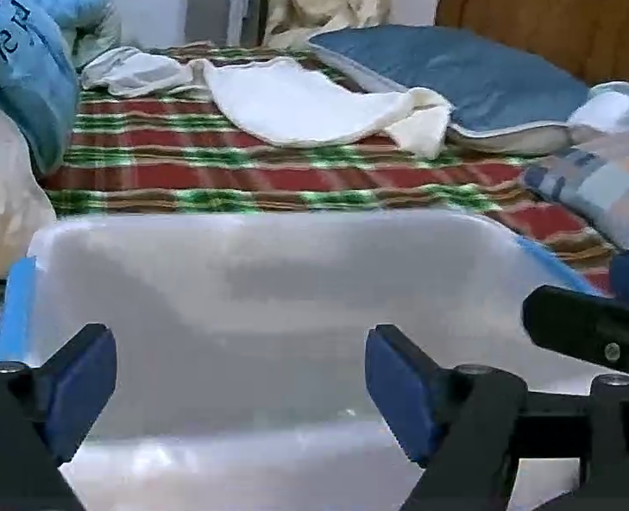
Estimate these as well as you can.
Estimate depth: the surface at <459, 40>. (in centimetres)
Its depth is about 126.0 cm.
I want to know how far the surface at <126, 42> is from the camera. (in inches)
Around 52.3 in.
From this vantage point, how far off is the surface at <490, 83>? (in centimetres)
105.2 cm, roughly.
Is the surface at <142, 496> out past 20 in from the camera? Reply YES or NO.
NO.
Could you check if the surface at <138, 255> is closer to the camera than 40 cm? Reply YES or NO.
YES.
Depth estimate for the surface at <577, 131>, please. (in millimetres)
Depth: 945 mm.
